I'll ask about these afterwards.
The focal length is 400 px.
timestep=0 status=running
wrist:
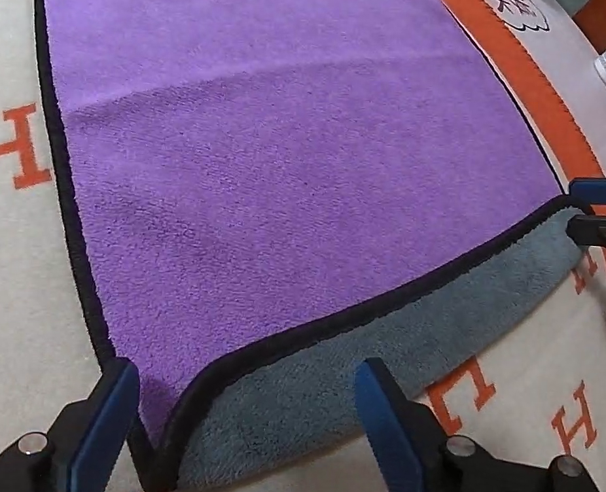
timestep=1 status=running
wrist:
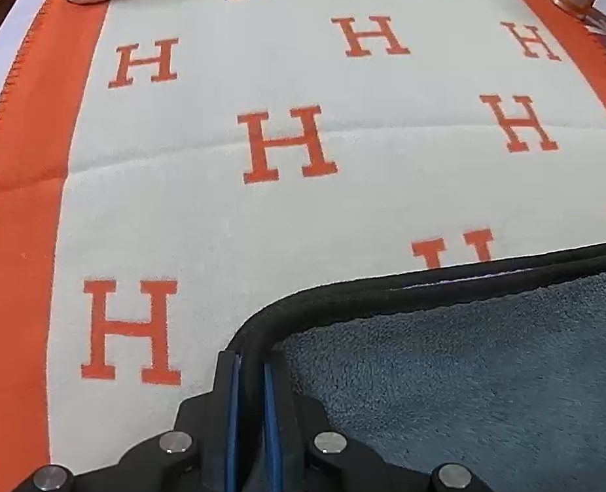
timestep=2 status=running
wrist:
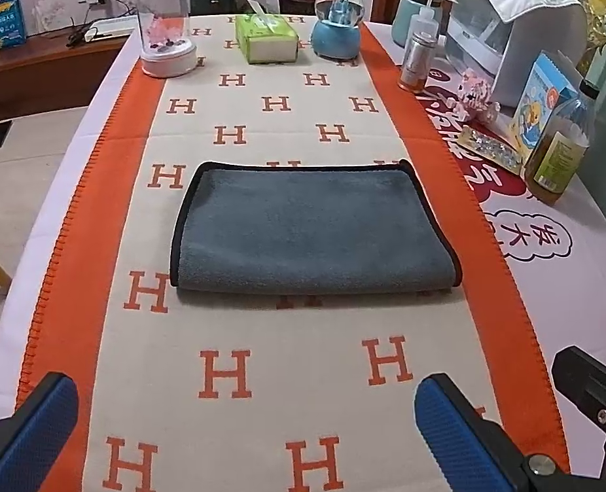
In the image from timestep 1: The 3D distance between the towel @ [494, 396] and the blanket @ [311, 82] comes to 18 cm.
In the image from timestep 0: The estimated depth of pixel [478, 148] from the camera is 22 cm.
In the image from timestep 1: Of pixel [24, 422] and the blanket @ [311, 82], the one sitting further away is the blanket @ [311, 82].
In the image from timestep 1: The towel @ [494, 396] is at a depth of 14 cm.
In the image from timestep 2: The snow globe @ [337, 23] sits 70 cm from the camera.
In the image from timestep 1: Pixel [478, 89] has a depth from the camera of 22 cm.
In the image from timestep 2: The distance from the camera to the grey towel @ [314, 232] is 43 cm.
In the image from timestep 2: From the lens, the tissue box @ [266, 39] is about 67 cm away.
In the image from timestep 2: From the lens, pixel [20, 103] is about 172 cm away.
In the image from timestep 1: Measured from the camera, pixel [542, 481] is 12 cm away.
